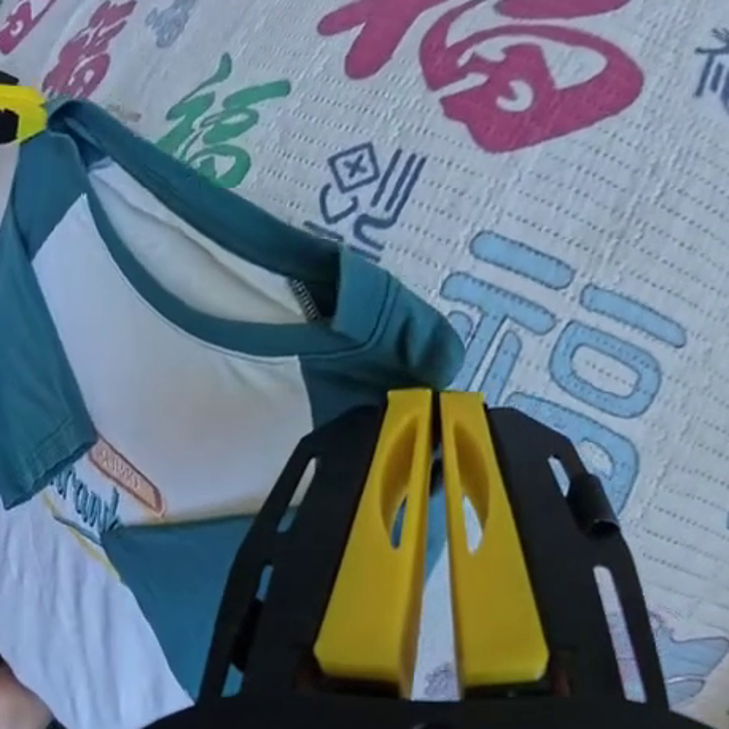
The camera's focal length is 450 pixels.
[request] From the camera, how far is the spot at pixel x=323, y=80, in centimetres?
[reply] I'd say 24.2 cm.
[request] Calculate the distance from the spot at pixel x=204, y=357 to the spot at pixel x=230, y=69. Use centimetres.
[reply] My estimate is 19.1 cm.
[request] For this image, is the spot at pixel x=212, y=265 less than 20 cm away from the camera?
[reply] nope
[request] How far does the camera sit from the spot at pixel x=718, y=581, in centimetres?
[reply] Its depth is about 17.2 cm.
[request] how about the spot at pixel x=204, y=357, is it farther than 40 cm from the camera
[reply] nope
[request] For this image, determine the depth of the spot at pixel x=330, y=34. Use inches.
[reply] I'd estimate 9.5 in.
